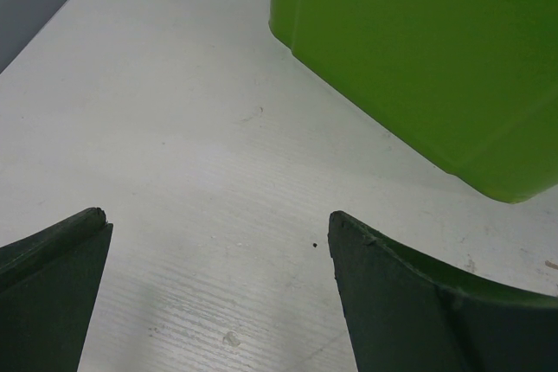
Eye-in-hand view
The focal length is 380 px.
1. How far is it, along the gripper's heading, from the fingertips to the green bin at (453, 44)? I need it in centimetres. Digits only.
9.3
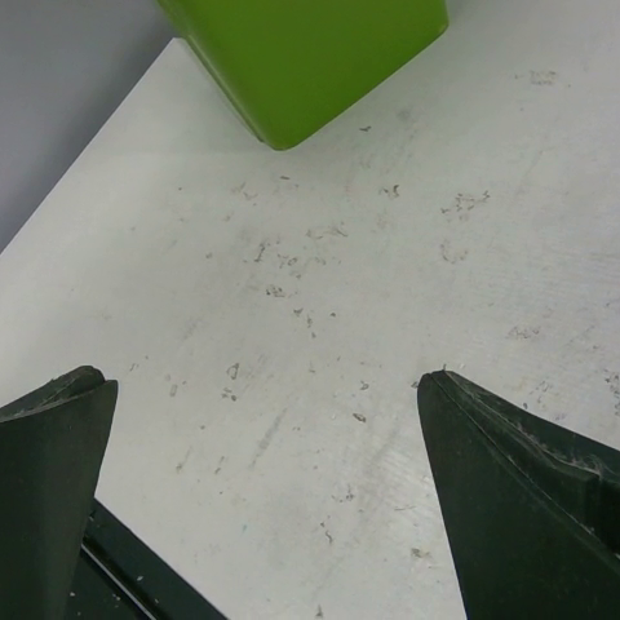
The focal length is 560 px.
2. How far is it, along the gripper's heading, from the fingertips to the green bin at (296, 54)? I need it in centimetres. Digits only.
42.9
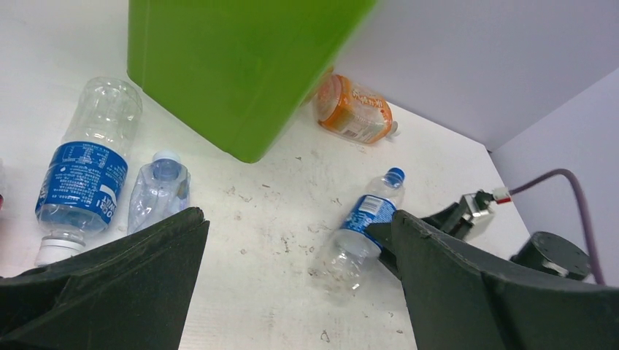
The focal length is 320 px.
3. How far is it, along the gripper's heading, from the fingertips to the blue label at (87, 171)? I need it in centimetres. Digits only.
10.5
